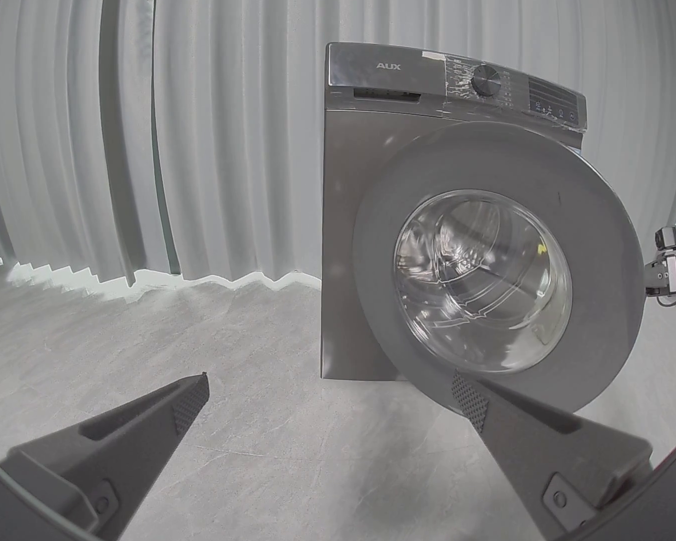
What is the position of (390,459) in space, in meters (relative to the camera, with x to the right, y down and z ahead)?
(0.130, 0.459, 0.553)

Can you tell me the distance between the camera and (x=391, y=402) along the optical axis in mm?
700

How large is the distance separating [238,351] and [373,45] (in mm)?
915

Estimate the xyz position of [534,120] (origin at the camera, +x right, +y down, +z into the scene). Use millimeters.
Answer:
(403, -291, 398)

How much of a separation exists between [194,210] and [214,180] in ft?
0.579

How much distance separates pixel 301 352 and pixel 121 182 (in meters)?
1.018

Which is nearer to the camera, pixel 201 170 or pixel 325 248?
pixel 325 248

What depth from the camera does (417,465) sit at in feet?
1.759

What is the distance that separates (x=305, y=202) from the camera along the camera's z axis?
989mm

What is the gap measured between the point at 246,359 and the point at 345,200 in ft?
2.039

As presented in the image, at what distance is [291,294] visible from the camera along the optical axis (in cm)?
115.4

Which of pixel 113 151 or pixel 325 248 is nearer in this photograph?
pixel 325 248

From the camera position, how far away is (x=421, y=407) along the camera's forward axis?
0.683 meters

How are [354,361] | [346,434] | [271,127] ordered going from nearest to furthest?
[346,434] → [354,361] → [271,127]

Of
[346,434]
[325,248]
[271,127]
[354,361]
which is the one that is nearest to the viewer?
[325,248]

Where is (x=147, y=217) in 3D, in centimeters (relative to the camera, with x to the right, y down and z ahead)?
(-85.3, -22.5, 97.3)

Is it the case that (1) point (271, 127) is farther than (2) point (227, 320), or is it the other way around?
(2) point (227, 320)

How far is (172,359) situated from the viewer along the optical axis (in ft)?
2.492

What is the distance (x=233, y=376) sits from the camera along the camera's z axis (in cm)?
74.3

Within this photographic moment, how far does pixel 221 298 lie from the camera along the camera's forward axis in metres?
1.091

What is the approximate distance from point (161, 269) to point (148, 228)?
8.66 inches

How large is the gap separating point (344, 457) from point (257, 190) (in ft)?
3.017

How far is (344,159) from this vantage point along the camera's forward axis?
453mm
